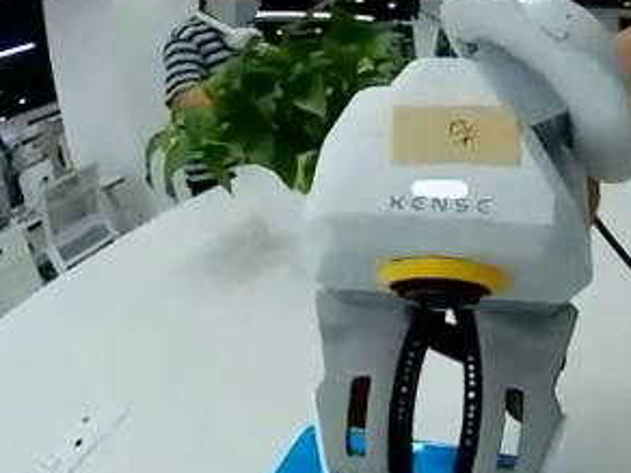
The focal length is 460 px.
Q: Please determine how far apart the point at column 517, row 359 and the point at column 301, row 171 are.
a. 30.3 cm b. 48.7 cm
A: b
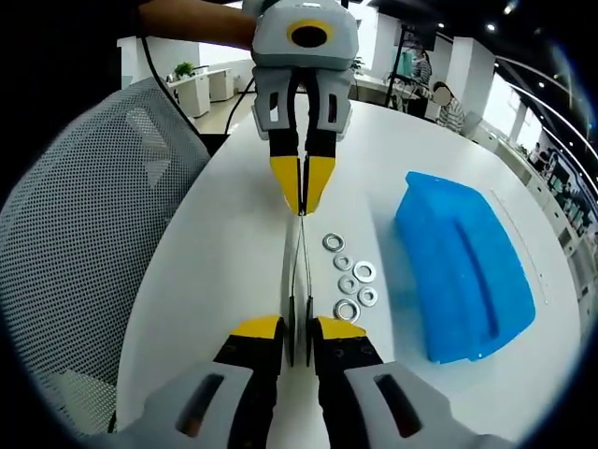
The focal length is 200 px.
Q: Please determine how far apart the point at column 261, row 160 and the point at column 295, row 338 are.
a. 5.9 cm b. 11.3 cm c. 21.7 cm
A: c
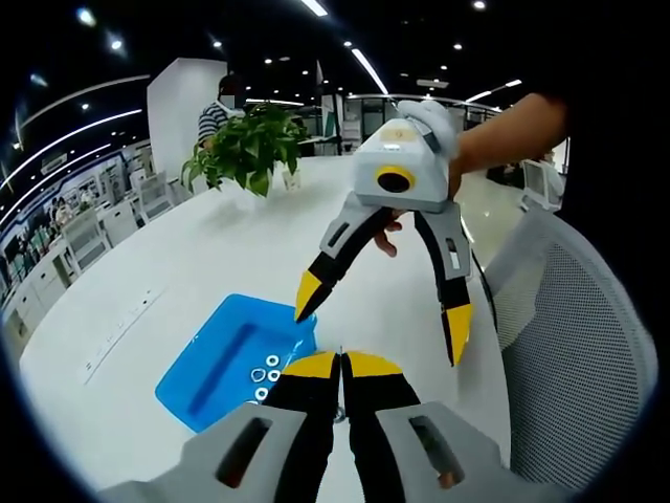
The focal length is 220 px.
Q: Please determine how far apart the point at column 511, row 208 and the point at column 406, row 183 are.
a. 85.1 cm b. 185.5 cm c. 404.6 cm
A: c
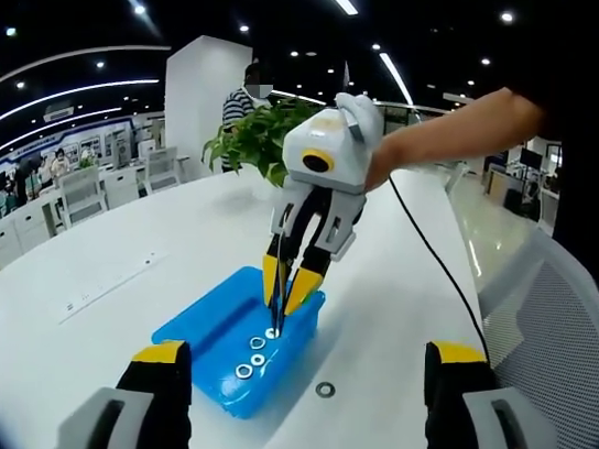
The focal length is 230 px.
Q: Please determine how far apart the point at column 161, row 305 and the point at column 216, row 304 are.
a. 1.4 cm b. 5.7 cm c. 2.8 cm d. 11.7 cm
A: d
